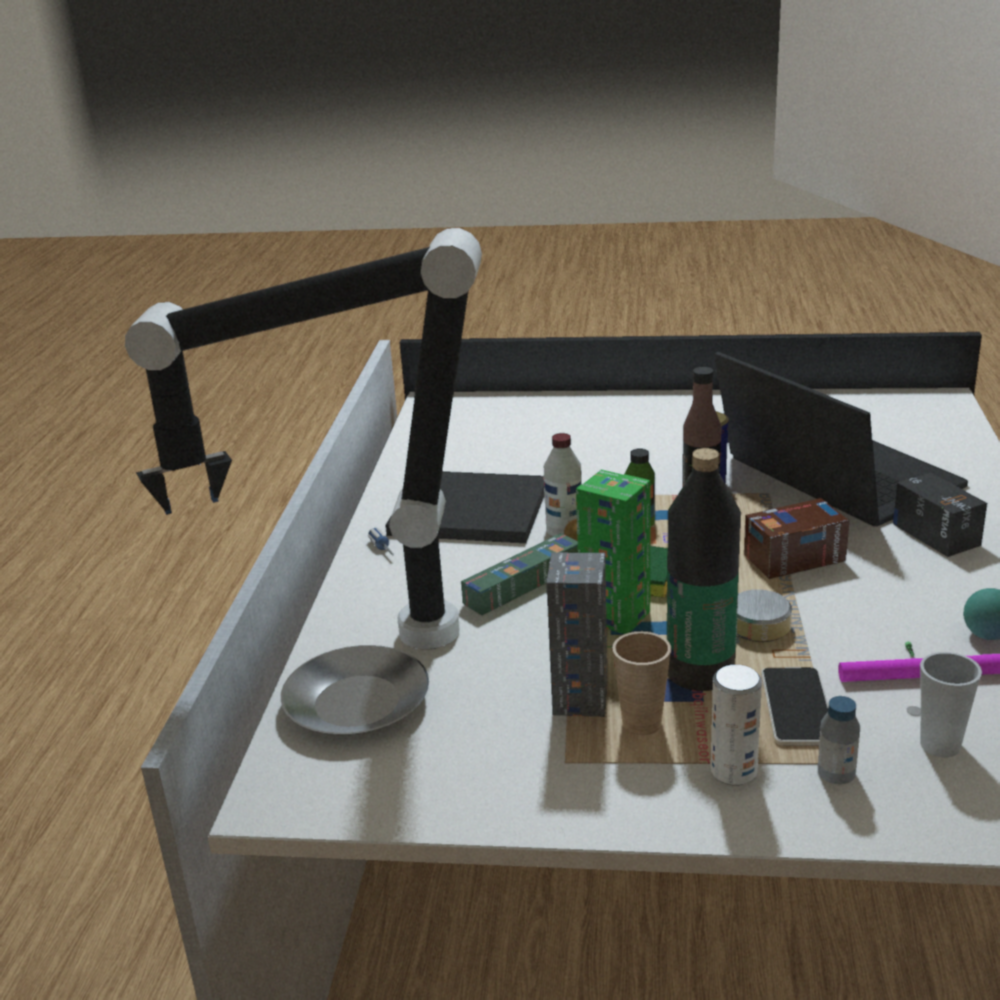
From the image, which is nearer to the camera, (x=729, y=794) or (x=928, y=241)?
(x=729, y=794)

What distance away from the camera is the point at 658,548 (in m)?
1.840

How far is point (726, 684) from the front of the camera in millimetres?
1360

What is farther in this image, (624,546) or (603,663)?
(624,546)

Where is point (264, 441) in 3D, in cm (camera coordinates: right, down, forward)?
(-75.5, -18.8, 399.4)

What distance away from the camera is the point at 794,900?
2.157m

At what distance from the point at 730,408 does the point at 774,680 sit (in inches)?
25.31

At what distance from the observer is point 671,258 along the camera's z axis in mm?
5486

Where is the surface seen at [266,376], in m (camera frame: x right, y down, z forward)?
(-0.843, -0.446, 4.498)

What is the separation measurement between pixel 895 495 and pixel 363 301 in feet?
3.150

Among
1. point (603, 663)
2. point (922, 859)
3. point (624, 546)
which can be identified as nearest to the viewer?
point (922, 859)

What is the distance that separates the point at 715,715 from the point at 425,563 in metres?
0.455

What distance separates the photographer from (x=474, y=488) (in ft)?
6.777

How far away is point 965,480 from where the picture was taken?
2.013 m

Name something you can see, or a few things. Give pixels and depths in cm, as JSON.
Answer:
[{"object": "box", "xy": [940, 514], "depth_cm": 181.9}, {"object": "phone", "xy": [795, 704], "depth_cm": 152.5}]

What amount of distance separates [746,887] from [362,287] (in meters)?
1.318

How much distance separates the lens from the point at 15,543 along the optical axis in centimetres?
347.5

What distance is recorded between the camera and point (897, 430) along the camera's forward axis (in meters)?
2.221
